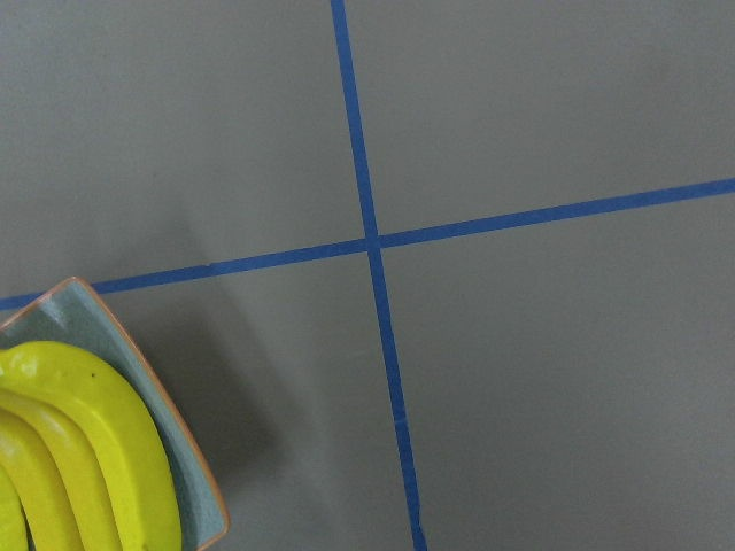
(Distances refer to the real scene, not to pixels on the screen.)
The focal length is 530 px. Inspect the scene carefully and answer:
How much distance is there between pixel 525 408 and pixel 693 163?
21.5 centimetres

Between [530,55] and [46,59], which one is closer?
[530,55]

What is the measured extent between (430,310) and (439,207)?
7.9cm

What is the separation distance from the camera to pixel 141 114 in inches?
16.86

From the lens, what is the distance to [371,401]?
0.415 meters

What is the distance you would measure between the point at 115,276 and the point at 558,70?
38.0 cm

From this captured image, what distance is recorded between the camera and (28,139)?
1.445ft

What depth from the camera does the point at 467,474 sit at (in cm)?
40.9

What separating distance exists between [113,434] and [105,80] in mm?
278

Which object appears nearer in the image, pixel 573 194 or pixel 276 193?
pixel 573 194

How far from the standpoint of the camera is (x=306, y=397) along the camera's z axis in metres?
0.421

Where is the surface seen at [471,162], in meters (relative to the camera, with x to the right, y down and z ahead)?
(0.078, -0.087, 0.400)

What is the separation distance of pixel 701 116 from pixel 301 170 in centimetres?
29.4

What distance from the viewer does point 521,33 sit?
15.45 inches

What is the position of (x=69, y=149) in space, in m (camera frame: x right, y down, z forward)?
(-0.244, -0.105, 0.436)

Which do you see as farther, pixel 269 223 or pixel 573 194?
pixel 269 223

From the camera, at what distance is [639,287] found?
390mm

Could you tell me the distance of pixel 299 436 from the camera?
0.423 metres

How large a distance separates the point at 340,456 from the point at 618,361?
22.2 cm

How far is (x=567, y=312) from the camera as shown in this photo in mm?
396

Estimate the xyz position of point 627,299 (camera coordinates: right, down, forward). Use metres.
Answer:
(0.191, 0.016, 0.391)
